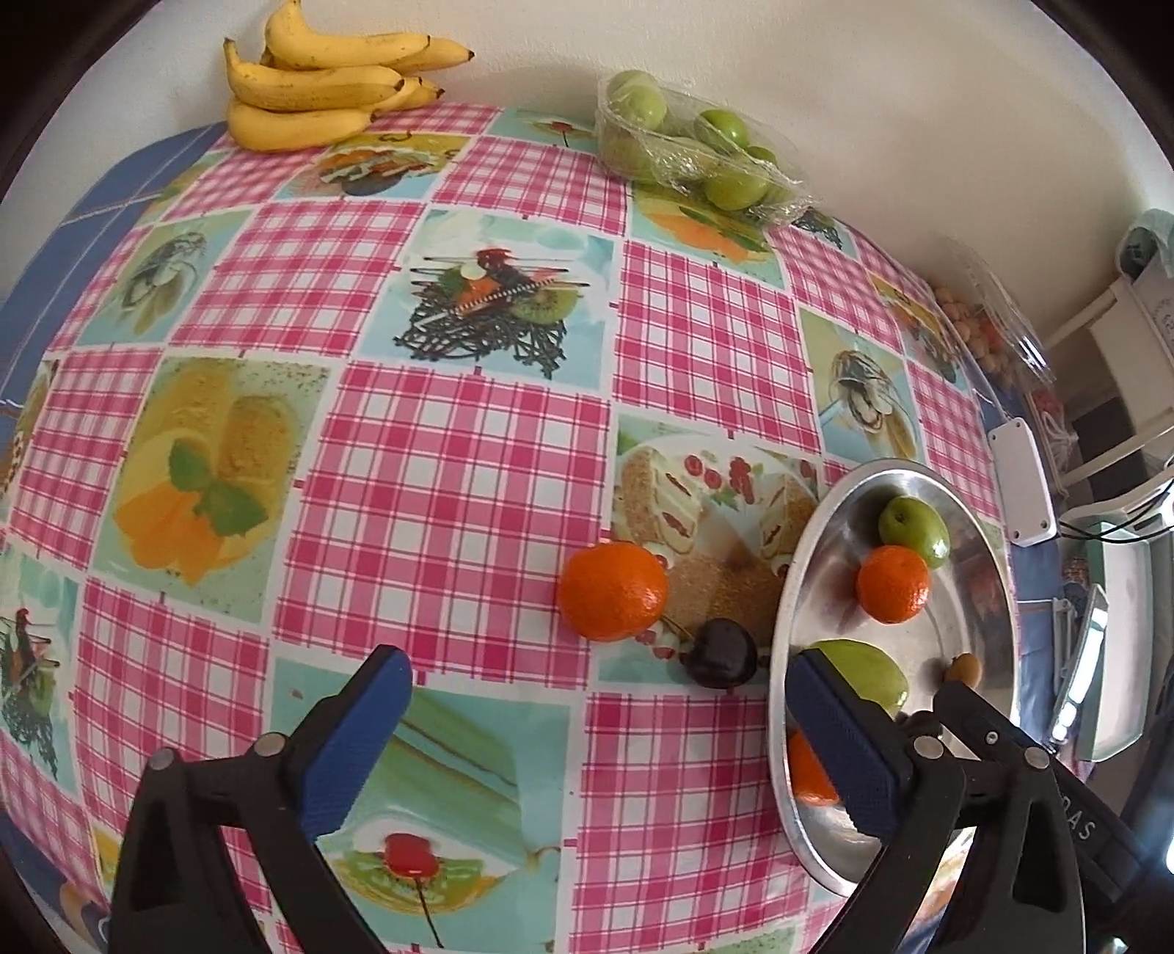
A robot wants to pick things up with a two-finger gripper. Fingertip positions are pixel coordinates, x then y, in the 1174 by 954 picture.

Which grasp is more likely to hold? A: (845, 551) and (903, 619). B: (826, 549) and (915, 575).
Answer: A

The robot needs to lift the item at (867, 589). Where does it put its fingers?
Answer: [[864, 533], [884, 644]]

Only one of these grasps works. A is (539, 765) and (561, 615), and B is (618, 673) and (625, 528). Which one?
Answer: B

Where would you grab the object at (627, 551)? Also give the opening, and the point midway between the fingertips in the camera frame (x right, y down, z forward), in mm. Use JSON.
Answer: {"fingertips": [[572, 528], [635, 663]], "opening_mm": 56, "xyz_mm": [3, 29, 166]}

